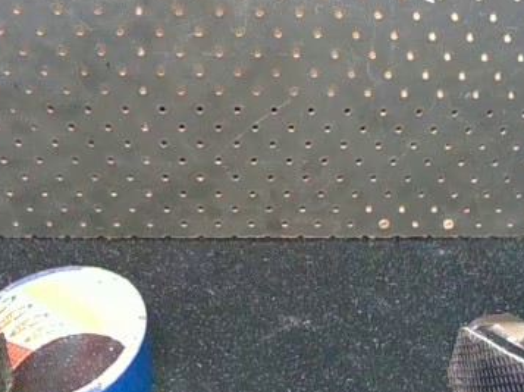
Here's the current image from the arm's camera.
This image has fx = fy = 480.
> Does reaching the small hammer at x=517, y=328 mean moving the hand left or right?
right
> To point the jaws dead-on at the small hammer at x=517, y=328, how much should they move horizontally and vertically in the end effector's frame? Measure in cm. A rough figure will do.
right 16, down 13
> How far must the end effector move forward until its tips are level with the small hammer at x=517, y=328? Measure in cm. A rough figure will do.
13
